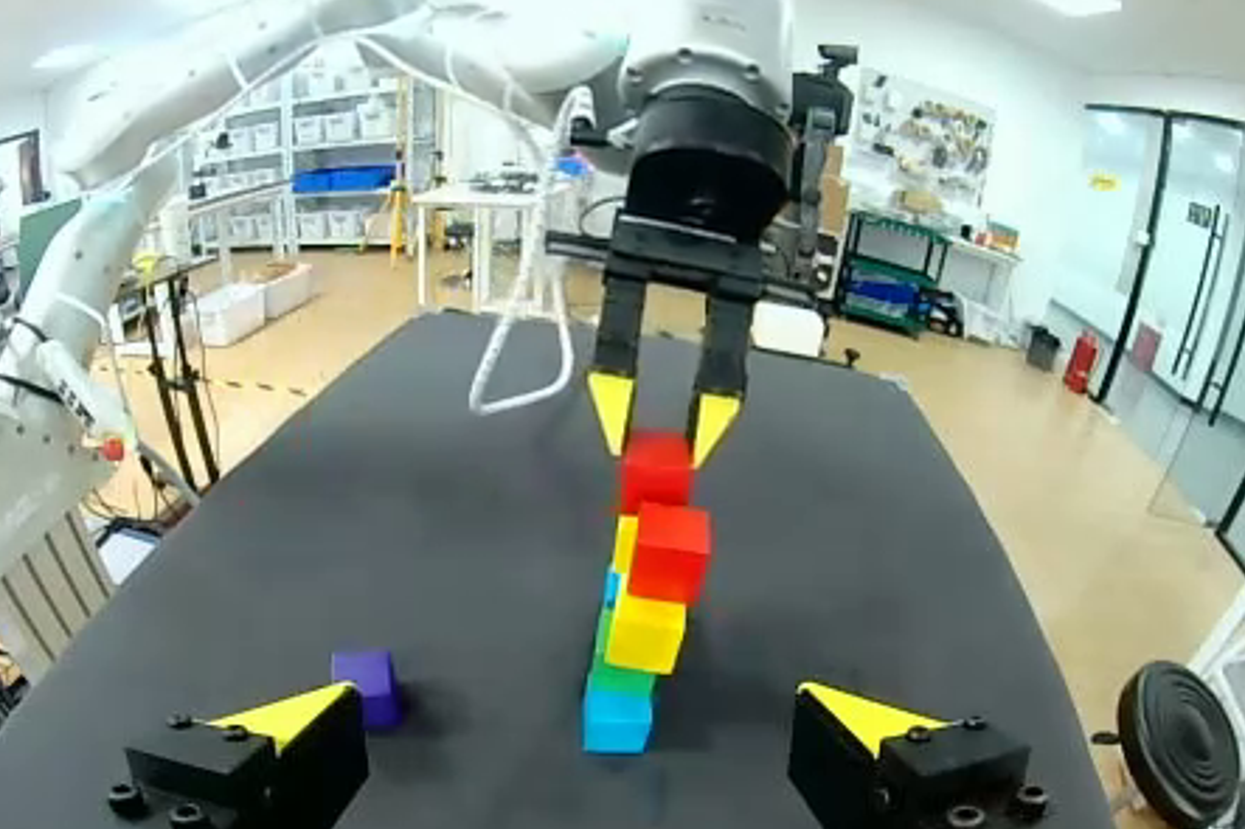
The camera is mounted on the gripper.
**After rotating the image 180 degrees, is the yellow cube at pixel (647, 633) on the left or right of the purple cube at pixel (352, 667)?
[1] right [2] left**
2

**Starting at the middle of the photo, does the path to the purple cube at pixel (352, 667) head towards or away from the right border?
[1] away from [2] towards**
1

